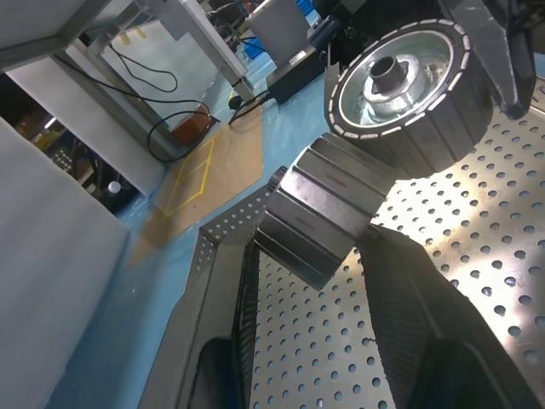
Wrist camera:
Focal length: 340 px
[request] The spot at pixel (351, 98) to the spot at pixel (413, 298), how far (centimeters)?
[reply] 6.2
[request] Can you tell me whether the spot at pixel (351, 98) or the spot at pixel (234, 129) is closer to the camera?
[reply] spot at pixel (351, 98)
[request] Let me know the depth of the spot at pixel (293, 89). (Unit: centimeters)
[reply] 74.0
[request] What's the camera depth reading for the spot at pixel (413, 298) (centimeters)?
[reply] 6.4
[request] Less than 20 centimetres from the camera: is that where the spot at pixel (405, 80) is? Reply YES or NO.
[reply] YES
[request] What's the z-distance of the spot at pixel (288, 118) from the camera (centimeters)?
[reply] 67.0
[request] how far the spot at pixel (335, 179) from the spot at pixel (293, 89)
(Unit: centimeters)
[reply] 70.8
